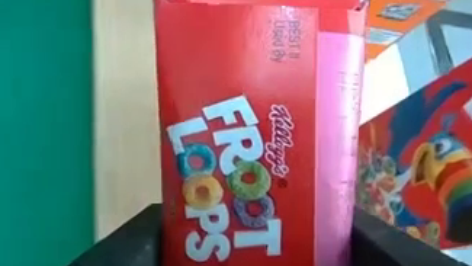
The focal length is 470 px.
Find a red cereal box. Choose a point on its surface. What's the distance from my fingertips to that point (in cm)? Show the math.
Where the fingertips would meet: at (262, 228), depth: about 10.9 cm
Red cereal box: at (259, 54), depth: about 8.4 cm
Ahead = object depth - fingertip depth = 8.4 - 10.9 = -2.5 cm
Right of the fingertips: about -0.3 cm
Down from the fingertips: about -3.5 cm
Straight-line distance = sqrt(ahead^2 + right^2 + down^2) = sqrt((-2.5)^2 + (-0.3)^2 + (-3.5)^2) = 4.3 cm
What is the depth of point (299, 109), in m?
0.084
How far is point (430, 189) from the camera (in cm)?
21.1
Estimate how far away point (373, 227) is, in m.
0.090
